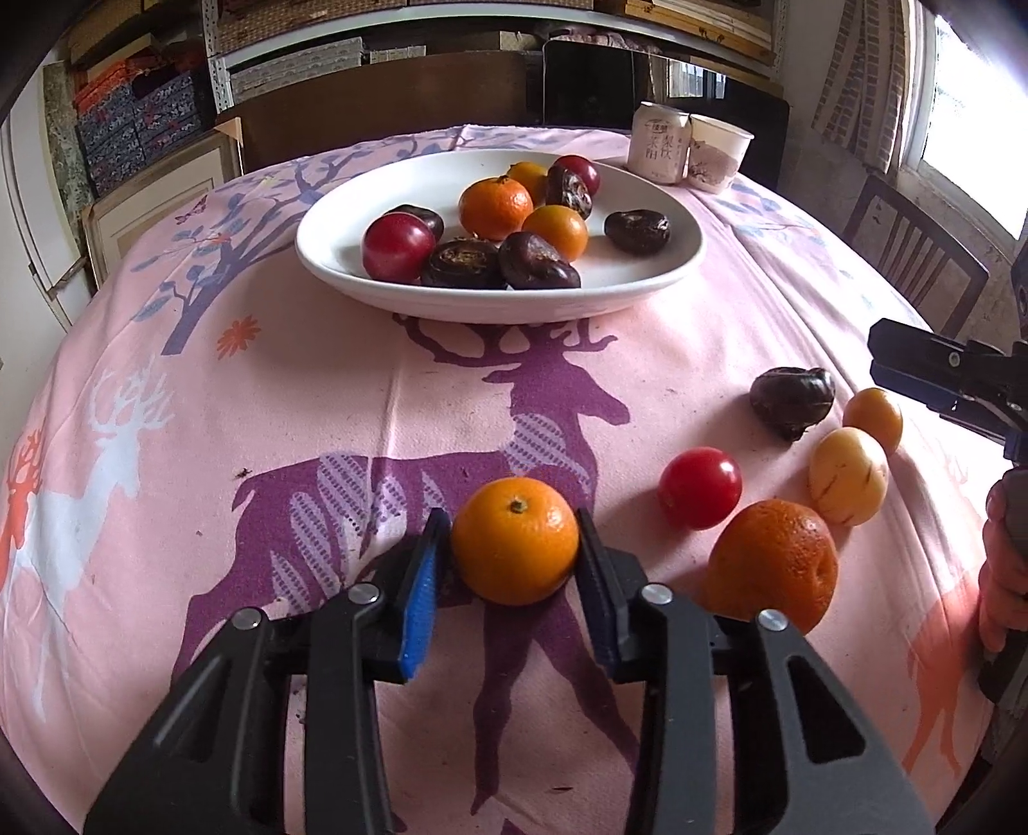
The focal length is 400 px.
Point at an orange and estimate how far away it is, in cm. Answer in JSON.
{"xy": [514, 541], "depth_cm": 9.6}
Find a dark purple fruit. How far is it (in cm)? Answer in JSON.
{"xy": [792, 402], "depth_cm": 13.1}
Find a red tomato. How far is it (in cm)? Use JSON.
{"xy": [699, 487], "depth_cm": 11.3}
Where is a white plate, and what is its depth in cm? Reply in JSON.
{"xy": [360, 212], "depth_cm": 24.4}
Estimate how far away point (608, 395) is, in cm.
16.5
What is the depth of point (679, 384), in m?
0.170
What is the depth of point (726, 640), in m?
0.065
